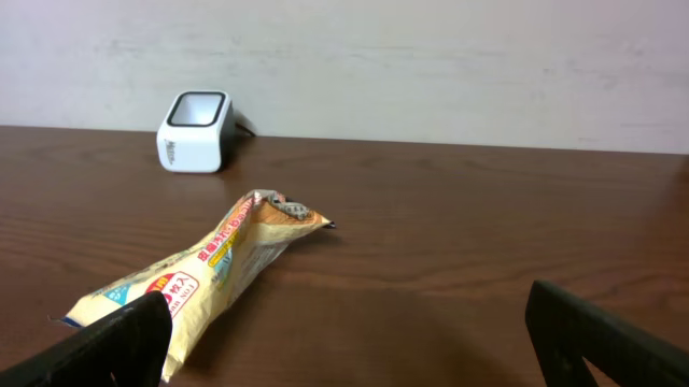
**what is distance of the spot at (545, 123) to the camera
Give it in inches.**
About 22.6 in.

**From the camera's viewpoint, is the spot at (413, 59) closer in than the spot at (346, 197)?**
Nope.

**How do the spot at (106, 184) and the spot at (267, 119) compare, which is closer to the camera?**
The spot at (106, 184).

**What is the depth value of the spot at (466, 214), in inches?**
About 16.6 in.

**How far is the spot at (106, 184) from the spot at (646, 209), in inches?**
About 27.9 in.

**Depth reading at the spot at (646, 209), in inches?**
About 17.3 in.

